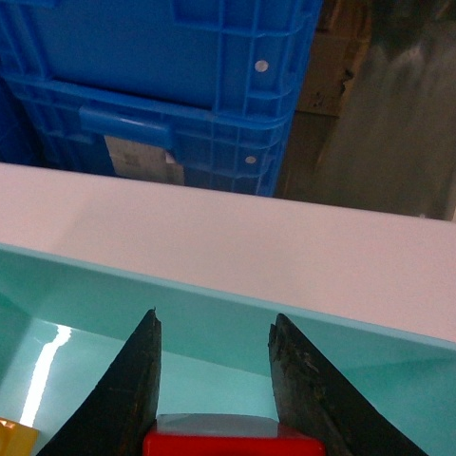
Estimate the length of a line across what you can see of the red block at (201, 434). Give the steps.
Real size ≈ 3.2 cm
Edges: (147, 434), (303, 434)
Size in pixels = 303 - 147 = 156 px
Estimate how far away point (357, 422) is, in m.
0.065
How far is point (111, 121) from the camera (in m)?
0.392
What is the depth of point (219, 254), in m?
0.335
